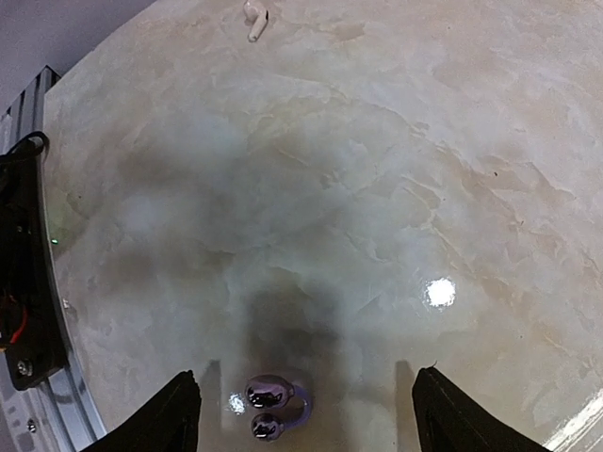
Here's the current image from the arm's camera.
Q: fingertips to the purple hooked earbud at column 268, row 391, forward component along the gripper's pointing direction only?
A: 11 mm.
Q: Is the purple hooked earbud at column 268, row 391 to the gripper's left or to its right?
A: Left, as far as I can tell.
